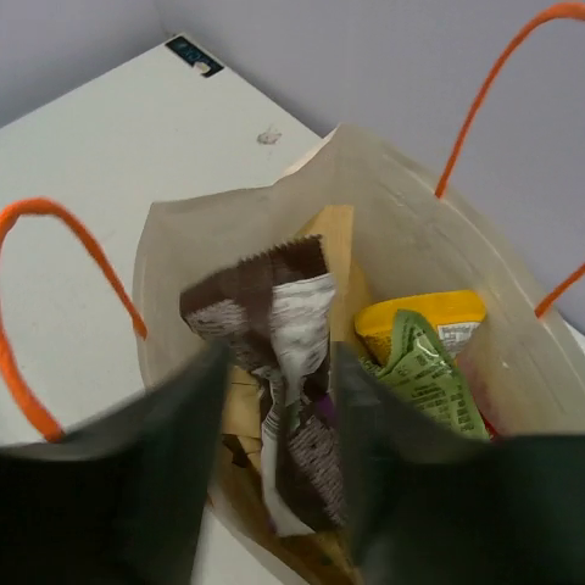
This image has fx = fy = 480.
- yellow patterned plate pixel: Yellow patterned plate not found.
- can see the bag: Yes.
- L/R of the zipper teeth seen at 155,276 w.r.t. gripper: Not in this picture.
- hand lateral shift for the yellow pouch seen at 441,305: Right: 7.6 centimetres.
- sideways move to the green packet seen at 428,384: Right: 5.9 centimetres.
